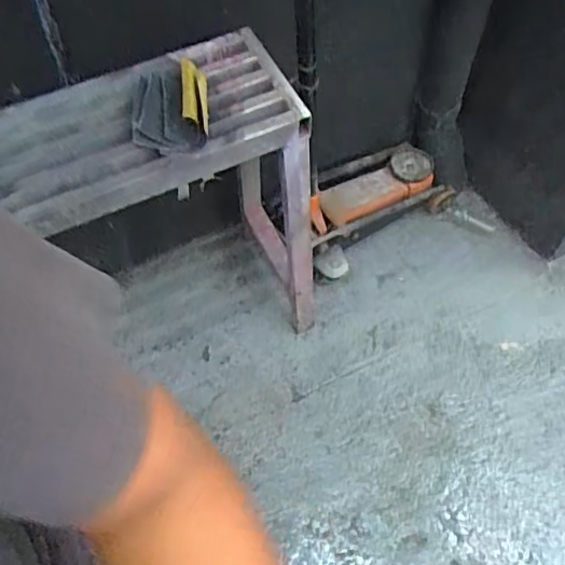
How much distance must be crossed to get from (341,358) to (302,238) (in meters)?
0.43

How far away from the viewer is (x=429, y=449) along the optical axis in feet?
4.64

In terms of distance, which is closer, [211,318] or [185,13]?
[185,13]

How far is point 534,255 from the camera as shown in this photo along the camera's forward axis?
1.72m

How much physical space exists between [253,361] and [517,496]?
71.3cm

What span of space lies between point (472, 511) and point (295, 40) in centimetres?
107.3

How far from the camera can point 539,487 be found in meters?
1.37

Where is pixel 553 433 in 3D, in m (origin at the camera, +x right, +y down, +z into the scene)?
(0.649, 0.362, 1.435)

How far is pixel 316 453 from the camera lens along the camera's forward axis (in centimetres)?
143.6

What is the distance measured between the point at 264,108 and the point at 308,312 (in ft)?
1.93

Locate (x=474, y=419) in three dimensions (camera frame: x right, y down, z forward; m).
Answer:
(0.464, 0.332, 1.448)

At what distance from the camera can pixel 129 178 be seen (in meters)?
1.00

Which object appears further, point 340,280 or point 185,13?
point 340,280

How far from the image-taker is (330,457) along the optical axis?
1.43 meters

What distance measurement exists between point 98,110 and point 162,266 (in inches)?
34.97

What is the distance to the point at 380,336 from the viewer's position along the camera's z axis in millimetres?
1602

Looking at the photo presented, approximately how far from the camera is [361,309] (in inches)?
64.83

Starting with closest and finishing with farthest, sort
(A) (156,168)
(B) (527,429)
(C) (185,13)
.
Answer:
(A) (156,168) < (C) (185,13) < (B) (527,429)

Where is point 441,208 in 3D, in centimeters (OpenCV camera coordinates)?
(47.9, -22.2, 180.7)

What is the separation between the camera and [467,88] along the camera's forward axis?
1.63 metres

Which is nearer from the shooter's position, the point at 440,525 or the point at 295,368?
the point at 440,525

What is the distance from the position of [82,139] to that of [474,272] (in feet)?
3.76

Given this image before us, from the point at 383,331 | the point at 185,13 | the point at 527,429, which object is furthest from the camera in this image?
the point at 383,331
